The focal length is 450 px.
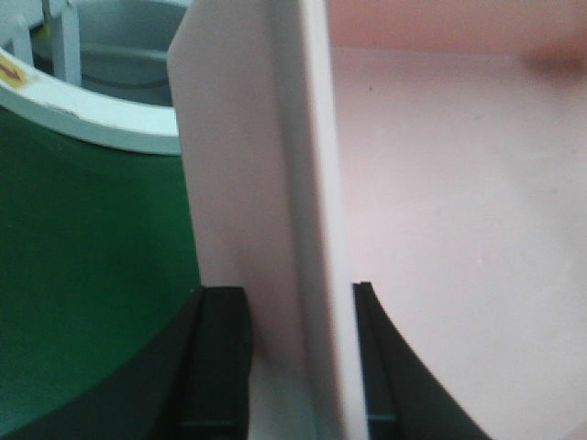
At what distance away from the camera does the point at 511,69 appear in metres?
0.269

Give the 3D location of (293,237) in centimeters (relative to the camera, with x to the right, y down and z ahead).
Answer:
(0.2, 0.8, 9.2)

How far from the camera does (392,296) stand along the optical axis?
0.212 metres

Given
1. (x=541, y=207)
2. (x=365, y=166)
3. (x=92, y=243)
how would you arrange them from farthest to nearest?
(x=92, y=243) > (x=541, y=207) > (x=365, y=166)

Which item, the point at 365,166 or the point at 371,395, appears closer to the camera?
the point at 371,395

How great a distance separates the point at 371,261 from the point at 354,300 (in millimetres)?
117

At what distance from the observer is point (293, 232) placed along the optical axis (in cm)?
9.1

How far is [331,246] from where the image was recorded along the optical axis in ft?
0.267

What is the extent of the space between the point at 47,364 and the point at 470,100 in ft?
1.146

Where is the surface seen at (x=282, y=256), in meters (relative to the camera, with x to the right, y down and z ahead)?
(-0.001, 0.012, 0.097)

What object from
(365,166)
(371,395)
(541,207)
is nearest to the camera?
(371,395)

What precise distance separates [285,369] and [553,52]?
10.98 inches

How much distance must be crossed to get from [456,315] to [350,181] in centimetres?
8.5

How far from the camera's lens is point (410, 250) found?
22.0 centimetres

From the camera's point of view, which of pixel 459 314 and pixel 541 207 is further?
pixel 541 207

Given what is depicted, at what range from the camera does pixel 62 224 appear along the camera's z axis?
41.7 cm

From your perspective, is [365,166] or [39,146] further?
[39,146]

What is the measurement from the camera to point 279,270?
0.098m

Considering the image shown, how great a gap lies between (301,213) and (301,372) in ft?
0.108

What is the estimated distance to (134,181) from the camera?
1.514 ft

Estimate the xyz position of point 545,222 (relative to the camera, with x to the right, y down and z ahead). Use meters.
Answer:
(0.153, 0.013, 0.269)

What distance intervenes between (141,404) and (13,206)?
408 mm

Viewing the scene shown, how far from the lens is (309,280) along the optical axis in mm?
86
